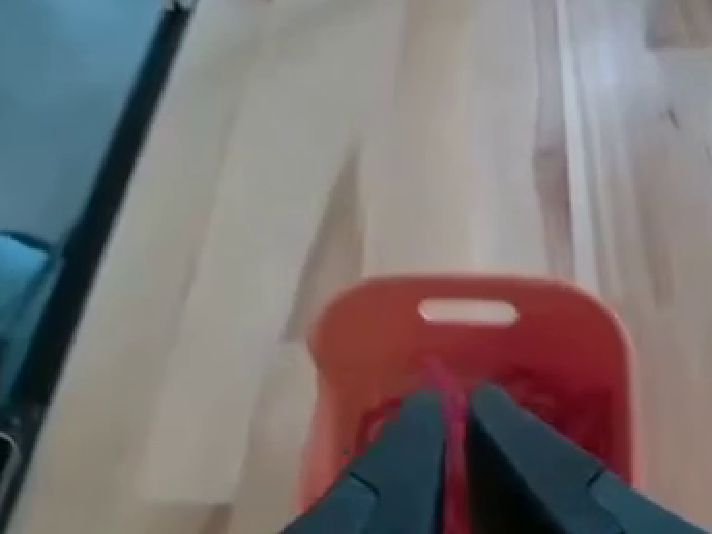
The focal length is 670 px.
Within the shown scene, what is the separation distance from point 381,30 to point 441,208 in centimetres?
13.9

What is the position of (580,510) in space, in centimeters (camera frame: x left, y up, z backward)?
(-2.2, -2.4, -6.3)

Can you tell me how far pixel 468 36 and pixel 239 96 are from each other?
5.24 inches

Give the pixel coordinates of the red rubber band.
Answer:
(454, 485)

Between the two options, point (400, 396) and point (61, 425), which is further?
point (61, 425)

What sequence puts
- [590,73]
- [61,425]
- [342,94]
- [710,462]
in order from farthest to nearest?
[342,94] > [590,73] > [61,425] > [710,462]

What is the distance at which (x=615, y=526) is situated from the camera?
60 mm

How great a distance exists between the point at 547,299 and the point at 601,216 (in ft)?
0.319

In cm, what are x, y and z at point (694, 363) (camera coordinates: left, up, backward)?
(-13.0, -3.7, -24.9)

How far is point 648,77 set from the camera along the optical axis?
1.097 ft

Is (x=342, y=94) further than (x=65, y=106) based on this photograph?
No

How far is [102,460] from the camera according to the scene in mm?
279

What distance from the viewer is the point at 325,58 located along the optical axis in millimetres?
393

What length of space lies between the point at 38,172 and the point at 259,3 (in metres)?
1.367

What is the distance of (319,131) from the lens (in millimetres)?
360

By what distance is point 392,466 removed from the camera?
74mm

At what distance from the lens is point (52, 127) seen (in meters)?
1.709

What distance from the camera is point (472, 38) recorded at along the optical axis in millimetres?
376
